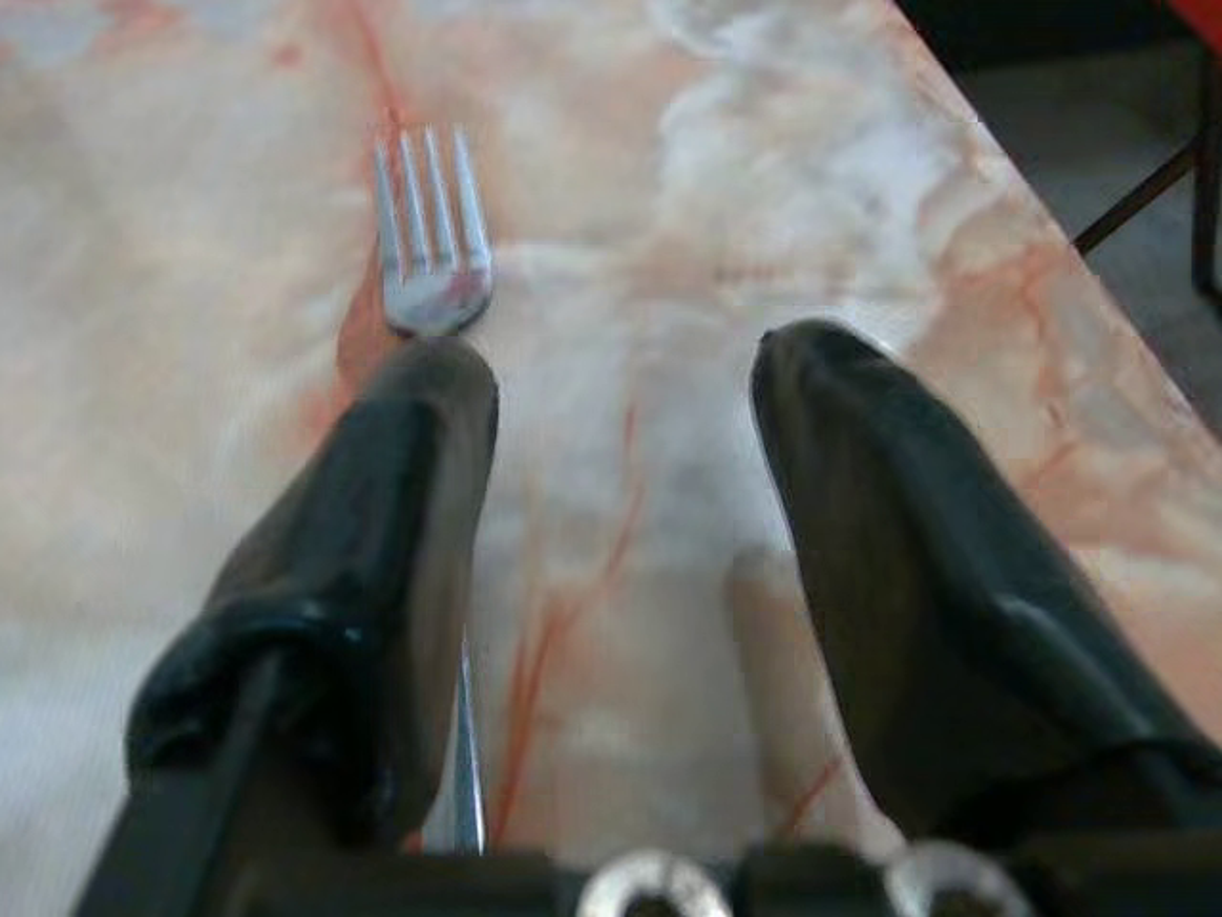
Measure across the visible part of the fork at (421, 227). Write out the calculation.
Actual size ≈ 2.6 cm
Edges: (377, 231), (485, 223)
Apparent size = √((485 − 377)² + (231 − 223)²) = 108 px
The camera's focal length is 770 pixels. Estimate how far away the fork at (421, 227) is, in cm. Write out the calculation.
Depth = focal length × actual size ÷ apparent size = 770 × 2.6 ÷ 108 = 18.5 cm
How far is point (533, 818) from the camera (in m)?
0.105
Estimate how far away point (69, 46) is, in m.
0.270
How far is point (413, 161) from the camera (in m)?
0.203
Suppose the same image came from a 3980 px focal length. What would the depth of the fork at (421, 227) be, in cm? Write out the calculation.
Depth = focal length × actual size ÷ apparent size = 3980 × 2.6 ÷ 108 = 95.8 cm
